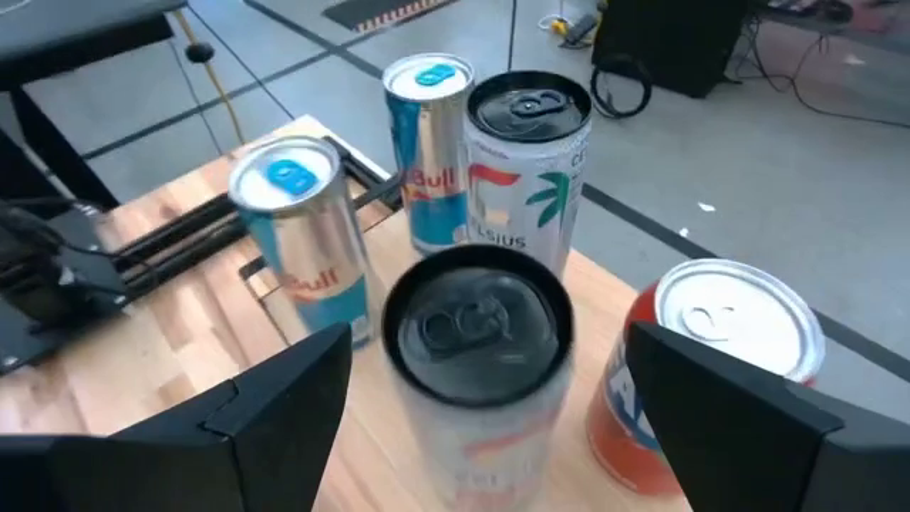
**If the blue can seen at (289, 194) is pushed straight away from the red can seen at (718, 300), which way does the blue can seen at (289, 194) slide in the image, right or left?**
left

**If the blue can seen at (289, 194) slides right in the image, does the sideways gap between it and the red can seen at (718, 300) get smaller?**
yes

